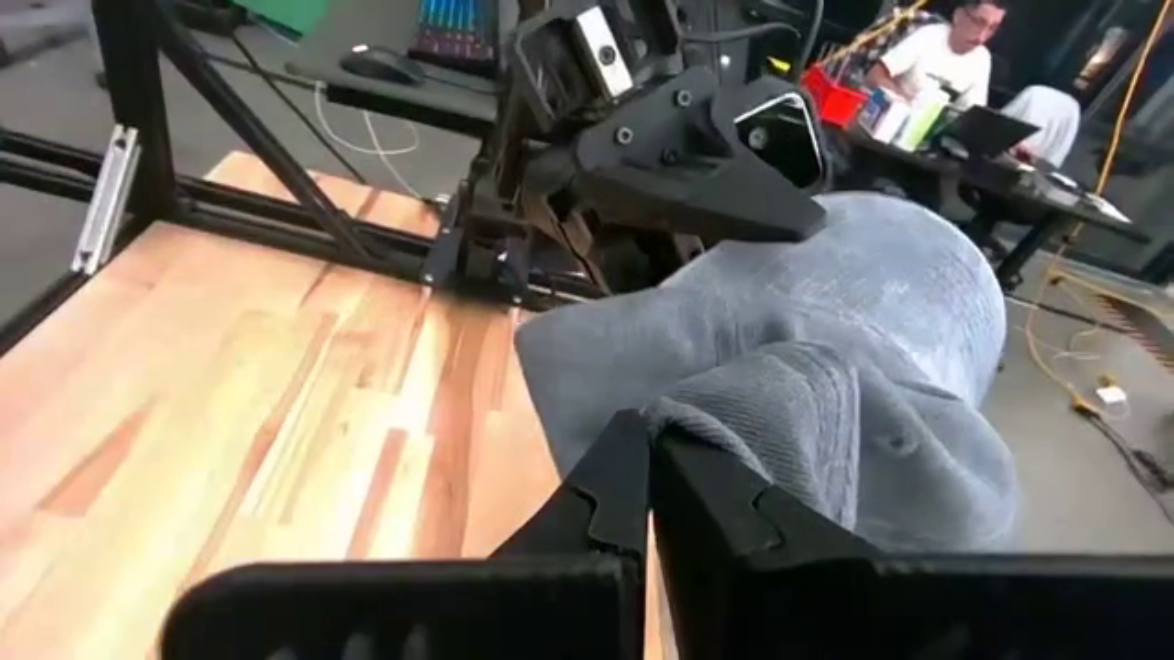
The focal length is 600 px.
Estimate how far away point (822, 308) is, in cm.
13.5
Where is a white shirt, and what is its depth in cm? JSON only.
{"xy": [923, 61], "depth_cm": 244.2}
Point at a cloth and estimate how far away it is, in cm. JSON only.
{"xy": [853, 327], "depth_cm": 13.1}
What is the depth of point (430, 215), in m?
0.823
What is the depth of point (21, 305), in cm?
53.4
